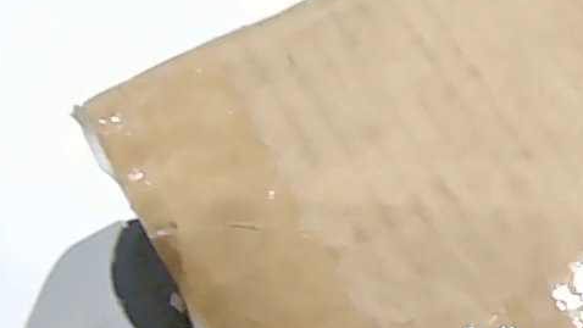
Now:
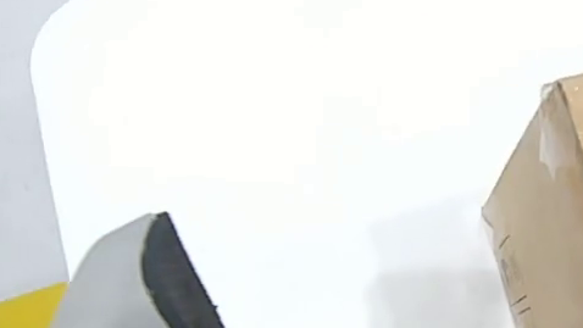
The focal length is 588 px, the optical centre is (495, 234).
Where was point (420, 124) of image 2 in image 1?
hidden
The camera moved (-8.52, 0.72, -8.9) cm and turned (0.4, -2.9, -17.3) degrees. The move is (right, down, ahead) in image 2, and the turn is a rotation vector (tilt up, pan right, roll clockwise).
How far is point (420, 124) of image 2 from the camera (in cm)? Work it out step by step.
Same point in image 1: hidden, so can't triangulate
Depth by eye ≈ 36.6 cm
